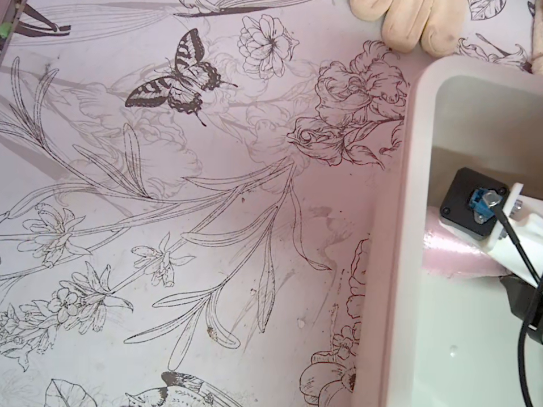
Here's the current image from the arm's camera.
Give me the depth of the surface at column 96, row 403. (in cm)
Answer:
Estimated at 27.9 cm.
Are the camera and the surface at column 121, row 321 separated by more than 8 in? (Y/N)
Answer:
Y.
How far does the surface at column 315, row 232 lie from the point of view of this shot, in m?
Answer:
About 0.315 m from the camera.
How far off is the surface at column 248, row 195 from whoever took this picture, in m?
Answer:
Its depth is about 0.321 m.
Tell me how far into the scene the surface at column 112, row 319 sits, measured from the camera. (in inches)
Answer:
I'd say 11.6 in.
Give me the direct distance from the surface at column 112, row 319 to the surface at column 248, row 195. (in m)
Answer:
Around 0.130 m.
